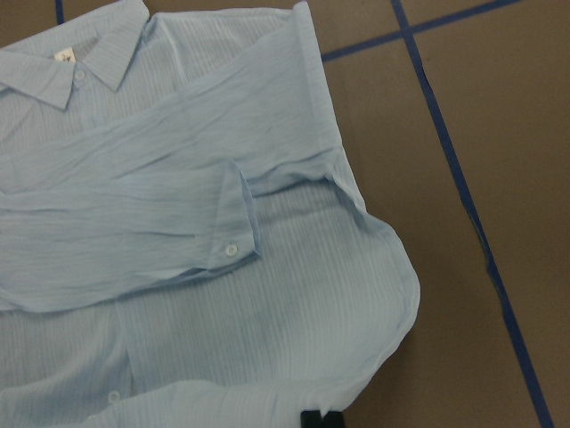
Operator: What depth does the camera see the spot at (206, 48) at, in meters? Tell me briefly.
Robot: The depth of the spot at (206, 48) is 0.474 meters.
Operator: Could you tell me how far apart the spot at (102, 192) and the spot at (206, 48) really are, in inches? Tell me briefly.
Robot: Measured point to point, the spot at (102, 192) and the spot at (206, 48) are 7.9 inches apart.
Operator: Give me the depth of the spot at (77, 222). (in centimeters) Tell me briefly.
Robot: The spot at (77, 222) lies at roughly 44.8 centimeters from the camera.
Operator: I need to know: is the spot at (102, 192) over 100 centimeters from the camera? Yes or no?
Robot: no
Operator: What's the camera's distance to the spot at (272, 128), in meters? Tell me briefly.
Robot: The camera is separated from the spot at (272, 128) by 0.437 meters.
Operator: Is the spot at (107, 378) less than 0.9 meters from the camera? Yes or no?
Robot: yes
